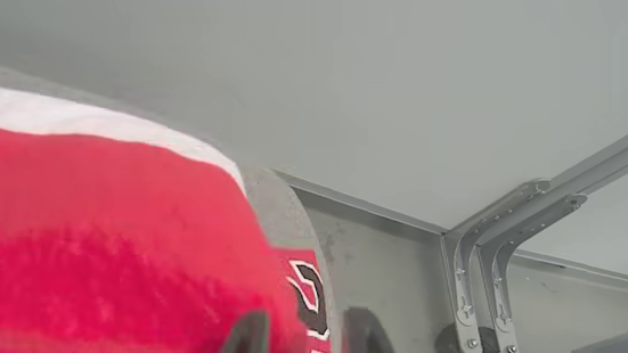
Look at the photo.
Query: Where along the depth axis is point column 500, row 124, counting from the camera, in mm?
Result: 695
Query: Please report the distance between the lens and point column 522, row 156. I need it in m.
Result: 0.741
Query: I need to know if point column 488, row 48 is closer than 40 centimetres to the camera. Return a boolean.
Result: false
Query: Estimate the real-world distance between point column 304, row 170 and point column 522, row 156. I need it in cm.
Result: 28.0
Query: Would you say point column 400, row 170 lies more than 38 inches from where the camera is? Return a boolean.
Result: false
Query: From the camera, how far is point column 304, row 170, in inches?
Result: 29.5
